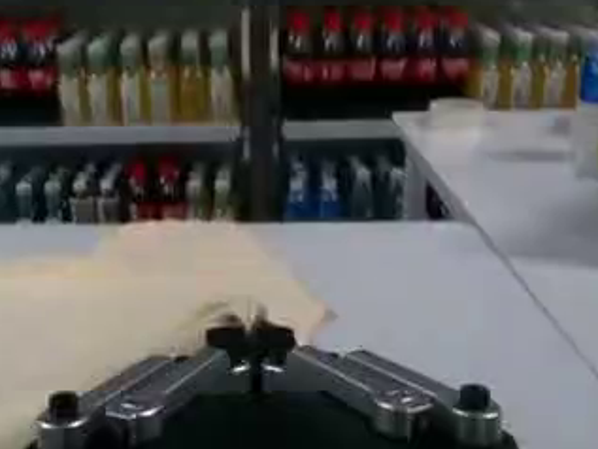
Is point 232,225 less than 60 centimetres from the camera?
no
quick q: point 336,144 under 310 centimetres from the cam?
yes
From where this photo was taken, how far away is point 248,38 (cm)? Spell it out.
one hundred thirty-one centimetres
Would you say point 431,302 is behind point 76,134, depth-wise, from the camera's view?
no
